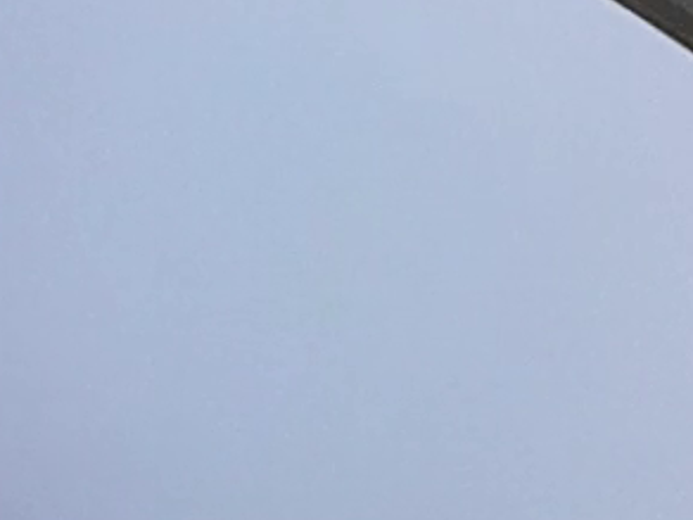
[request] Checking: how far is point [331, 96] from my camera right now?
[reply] roughly 25.0 in
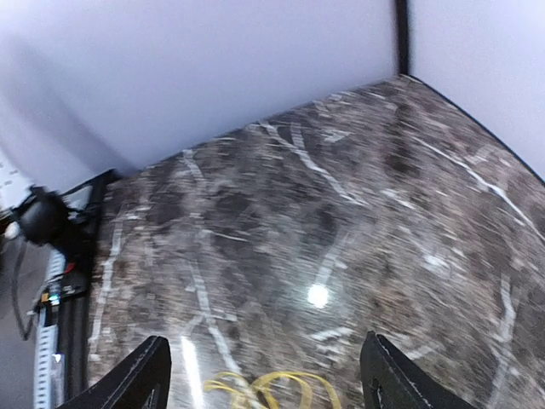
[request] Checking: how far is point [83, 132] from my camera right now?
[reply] roughly 20.7 in
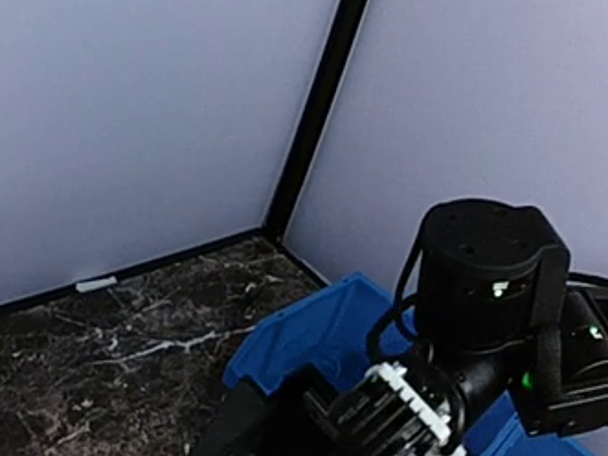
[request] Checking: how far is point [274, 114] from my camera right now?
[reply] roughly 38.7 in
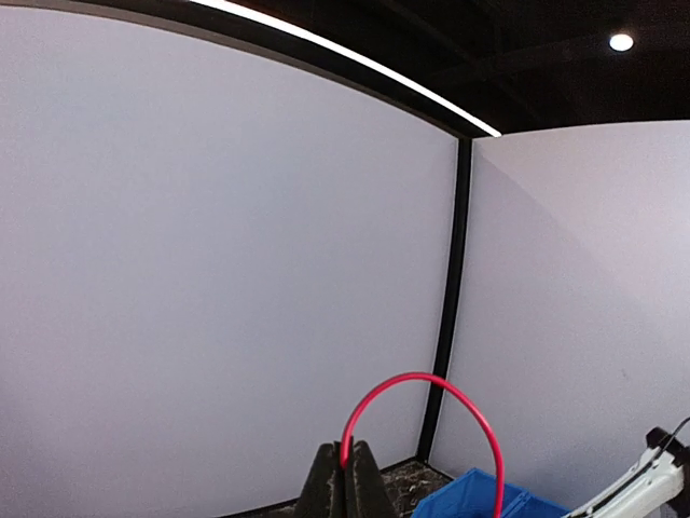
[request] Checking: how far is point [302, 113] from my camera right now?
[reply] roughly 27.2 in
